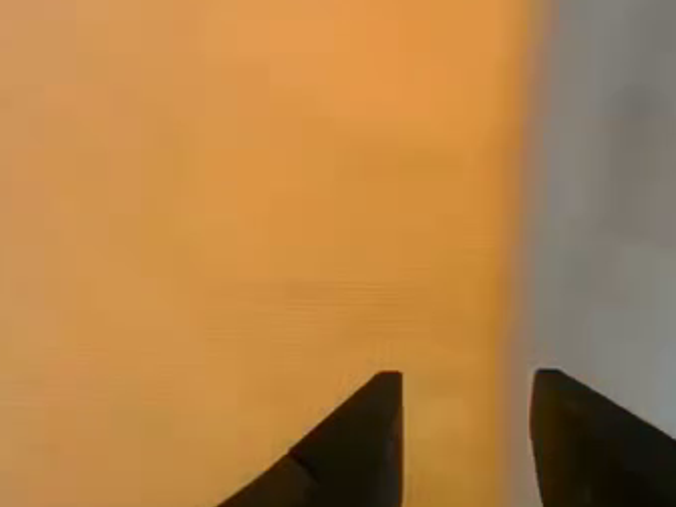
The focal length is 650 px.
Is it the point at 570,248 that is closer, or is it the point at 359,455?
the point at 359,455

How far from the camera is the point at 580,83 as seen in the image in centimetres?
18.3

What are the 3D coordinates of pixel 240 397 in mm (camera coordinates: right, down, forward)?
(-24, 36, 166)

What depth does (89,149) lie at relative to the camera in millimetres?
172

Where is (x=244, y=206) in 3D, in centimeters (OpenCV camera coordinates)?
(-2.4, -1.2, 17.2)

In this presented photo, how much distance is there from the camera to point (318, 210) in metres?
0.173

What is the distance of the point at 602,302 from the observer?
0.176 metres

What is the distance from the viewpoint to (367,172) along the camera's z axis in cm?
17.5

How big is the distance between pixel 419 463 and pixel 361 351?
1.31 inches

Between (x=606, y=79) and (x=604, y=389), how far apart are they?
0.291 feet

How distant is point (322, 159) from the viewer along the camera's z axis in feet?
0.573

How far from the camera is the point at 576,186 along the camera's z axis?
17.9 cm

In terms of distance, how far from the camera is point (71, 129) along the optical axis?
0.173 metres

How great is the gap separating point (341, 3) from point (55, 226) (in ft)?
0.309

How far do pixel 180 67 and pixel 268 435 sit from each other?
9.8 centimetres

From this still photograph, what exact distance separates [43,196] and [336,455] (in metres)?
0.127

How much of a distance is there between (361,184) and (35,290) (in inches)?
3.35

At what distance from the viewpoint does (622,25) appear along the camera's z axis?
0.187 meters

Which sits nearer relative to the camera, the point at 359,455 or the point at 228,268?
the point at 359,455

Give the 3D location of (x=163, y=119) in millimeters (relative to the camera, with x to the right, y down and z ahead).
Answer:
(-44, -34, 174)
